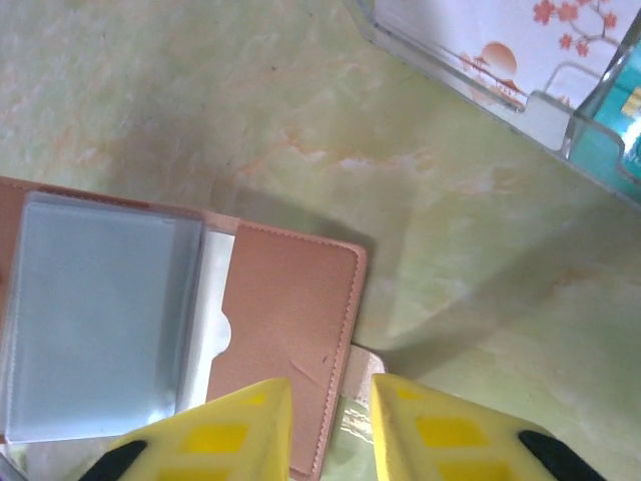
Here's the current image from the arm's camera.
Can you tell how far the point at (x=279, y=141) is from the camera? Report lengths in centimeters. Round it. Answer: 19 centimeters.
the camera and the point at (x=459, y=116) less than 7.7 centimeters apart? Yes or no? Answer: No.
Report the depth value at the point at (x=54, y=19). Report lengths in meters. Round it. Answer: 0.34 meters.
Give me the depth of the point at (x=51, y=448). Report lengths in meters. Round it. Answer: 0.30 meters.
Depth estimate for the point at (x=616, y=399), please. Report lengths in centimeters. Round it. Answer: 11 centimeters.
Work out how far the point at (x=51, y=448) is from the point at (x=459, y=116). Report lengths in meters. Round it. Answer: 0.37 meters.
